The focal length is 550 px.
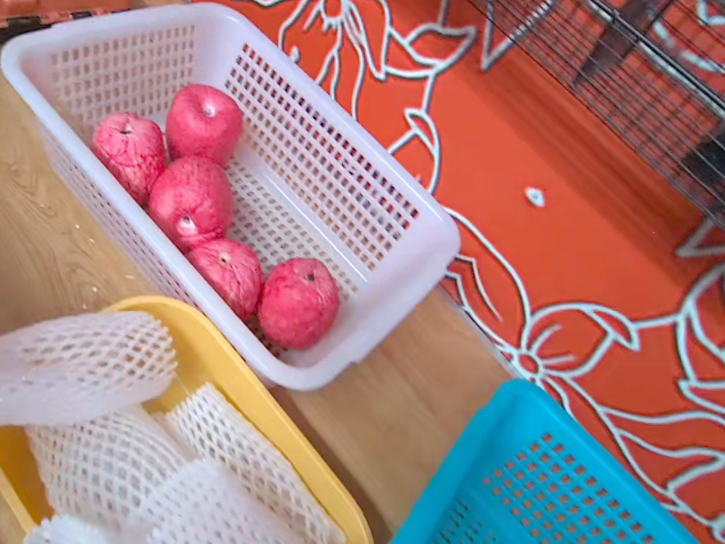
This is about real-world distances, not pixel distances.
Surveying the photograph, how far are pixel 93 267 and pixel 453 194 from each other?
1.265ft

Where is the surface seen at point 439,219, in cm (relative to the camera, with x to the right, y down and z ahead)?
(6.8, -4.6, 53.2)

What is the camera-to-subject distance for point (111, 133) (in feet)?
1.480

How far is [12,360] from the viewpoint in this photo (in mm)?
273

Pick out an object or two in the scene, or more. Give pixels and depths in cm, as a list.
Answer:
- yellow tray [355, 539]: 36.2 cm

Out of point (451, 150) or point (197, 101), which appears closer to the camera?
point (197, 101)

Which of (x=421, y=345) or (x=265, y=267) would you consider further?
(x=421, y=345)

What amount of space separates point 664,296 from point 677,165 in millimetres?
193

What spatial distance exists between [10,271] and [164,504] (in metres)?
0.250

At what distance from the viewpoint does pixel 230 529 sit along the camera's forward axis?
0.899 ft

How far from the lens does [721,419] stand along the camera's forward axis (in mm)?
544

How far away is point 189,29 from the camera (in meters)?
0.555

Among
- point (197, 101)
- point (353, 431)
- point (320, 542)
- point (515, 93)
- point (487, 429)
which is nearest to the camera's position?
point (320, 542)

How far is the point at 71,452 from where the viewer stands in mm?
305

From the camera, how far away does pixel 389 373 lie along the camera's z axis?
0.536m

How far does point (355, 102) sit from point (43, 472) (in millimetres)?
510

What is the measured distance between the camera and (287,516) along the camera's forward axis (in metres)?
0.346

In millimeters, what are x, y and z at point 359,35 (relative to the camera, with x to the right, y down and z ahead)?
(-8, -253, 645)
